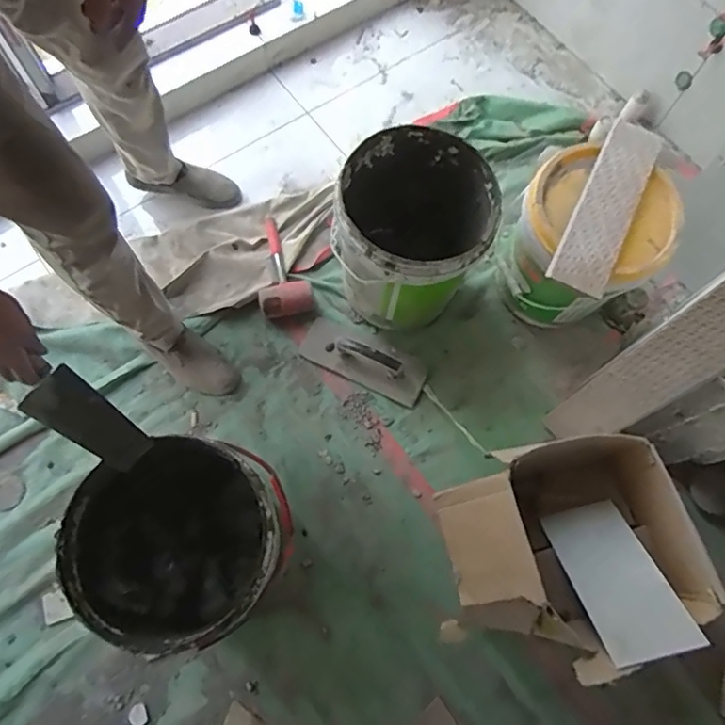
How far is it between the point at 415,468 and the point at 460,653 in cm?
37.1

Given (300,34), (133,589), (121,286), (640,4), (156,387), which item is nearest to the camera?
(133,589)

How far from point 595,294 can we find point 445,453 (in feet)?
1.517

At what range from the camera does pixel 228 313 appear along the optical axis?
134.1cm

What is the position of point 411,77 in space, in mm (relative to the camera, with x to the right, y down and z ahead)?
(146, -841, 1637)

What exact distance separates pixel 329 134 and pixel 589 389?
39.55 inches

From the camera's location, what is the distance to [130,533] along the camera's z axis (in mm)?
921

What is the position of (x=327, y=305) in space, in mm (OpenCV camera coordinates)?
(-86, -139, 1354)

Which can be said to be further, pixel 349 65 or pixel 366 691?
pixel 349 65

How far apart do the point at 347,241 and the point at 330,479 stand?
51.4 centimetres

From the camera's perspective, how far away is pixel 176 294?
4.376ft

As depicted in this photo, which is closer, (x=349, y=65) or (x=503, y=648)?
(x=503, y=648)

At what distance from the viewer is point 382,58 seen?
1.655 meters

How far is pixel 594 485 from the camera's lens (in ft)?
3.936

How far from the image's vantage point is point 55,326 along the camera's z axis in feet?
4.331

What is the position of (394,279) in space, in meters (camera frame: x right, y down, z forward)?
(0.061, -0.156, 1.036)

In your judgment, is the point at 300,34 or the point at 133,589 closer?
the point at 133,589

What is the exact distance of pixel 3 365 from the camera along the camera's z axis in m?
0.766

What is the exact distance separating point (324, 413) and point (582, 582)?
2.043 feet

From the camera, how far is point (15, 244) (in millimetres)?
1457

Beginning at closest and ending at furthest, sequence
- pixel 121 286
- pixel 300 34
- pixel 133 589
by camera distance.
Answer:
pixel 133 589 < pixel 121 286 < pixel 300 34

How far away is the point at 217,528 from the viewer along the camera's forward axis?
99.2cm

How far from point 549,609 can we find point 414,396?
51.3 centimetres
